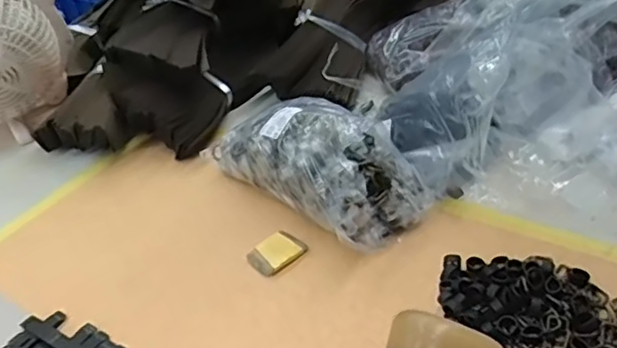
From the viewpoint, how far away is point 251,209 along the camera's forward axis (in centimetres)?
70.6

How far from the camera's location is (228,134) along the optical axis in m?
0.77

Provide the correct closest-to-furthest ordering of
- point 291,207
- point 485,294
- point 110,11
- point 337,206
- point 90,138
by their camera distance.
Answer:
point 485,294
point 337,206
point 291,207
point 90,138
point 110,11

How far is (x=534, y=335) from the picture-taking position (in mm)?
503

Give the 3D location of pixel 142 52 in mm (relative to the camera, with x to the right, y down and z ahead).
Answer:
(-251, -185, 874)

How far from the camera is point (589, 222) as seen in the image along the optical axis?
23.89 inches

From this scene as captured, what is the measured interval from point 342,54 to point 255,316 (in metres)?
0.49

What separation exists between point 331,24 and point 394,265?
1.597ft

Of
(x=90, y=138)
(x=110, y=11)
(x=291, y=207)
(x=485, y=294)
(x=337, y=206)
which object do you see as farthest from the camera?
(x=110, y=11)

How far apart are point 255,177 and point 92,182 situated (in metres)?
0.26

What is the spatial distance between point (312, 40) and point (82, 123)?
14.28 inches

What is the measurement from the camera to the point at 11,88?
2.784 ft

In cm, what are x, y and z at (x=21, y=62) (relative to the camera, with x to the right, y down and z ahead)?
(-41.5, -16.1, 83.9)

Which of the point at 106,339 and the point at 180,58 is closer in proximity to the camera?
the point at 106,339

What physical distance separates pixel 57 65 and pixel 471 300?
73.0 centimetres

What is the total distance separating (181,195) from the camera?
0.76m

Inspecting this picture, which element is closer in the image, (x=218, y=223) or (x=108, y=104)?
(x=218, y=223)

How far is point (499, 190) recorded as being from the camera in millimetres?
651

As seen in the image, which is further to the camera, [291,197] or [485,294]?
[291,197]

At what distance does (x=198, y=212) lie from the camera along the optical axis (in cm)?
73.1

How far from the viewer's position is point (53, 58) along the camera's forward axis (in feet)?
2.97

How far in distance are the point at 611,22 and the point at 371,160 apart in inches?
17.24

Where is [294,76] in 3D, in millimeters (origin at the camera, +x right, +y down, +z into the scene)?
(-21, -146, 863)
